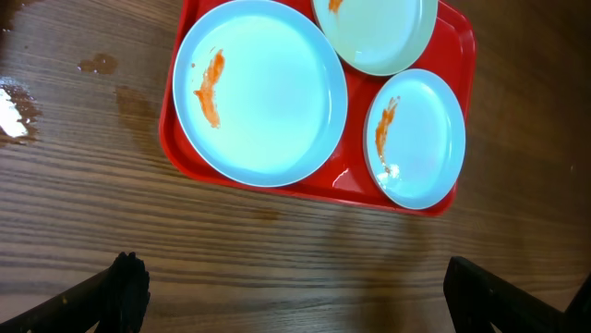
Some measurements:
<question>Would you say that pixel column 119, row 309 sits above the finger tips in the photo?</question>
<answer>No.</answer>
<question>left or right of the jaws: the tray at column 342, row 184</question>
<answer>Right.</answer>
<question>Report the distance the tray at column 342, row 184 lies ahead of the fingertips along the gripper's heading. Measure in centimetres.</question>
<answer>Roughly 24.7 centimetres.</answer>
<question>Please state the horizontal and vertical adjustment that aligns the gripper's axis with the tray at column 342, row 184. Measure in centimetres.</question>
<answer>5.6 centimetres to the right and 10.6 centimetres down.</answer>
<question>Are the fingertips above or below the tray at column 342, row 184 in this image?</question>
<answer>Below.</answer>
